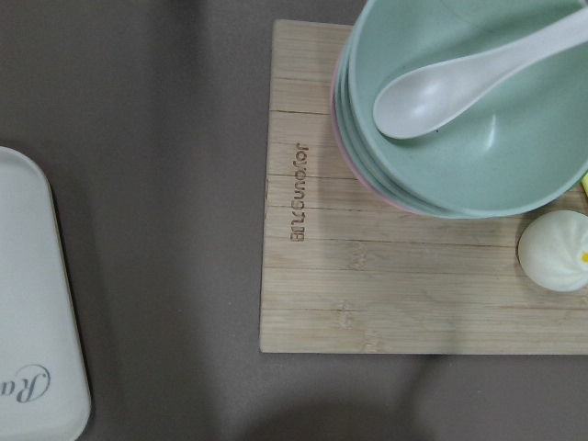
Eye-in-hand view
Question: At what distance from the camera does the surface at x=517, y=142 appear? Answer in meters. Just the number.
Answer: 0.248

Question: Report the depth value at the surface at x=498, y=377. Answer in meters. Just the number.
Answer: 0.345

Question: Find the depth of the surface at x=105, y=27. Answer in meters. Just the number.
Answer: 0.300

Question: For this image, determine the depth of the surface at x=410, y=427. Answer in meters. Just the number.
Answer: 0.343

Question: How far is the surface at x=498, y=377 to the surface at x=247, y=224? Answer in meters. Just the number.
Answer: 0.238

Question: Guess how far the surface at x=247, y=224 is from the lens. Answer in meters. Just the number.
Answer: 0.318

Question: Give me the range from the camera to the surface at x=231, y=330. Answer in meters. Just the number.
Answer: 0.324

